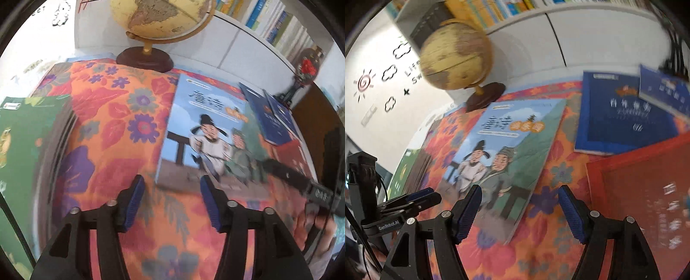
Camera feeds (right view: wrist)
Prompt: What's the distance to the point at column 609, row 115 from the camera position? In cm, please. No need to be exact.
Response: That's 14 centimeters.

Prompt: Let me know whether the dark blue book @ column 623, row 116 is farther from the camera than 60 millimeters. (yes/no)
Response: yes

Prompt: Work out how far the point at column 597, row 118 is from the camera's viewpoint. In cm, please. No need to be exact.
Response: Somewhere near 15 centimeters.

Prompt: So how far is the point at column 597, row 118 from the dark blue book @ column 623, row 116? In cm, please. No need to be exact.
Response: Around 4 centimeters, point to point.

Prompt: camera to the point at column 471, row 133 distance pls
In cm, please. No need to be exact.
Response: About 26 centimeters from the camera.

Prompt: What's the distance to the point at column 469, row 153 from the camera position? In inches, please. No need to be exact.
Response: The point at column 469, row 153 sits about 9 inches away.

